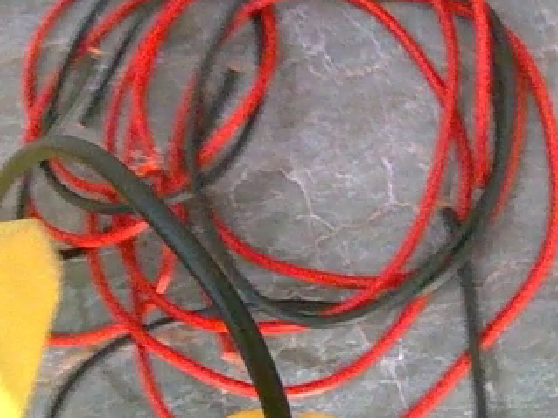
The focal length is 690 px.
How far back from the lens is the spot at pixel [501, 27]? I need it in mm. The spot at pixel [501, 27] sits about 166 mm away.
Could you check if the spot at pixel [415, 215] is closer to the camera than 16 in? Yes
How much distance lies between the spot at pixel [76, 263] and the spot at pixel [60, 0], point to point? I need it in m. roughly 0.091 m
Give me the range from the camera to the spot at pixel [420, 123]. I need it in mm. The camera is 180 mm from the spot at pixel [420, 123].
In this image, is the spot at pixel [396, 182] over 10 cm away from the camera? Yes
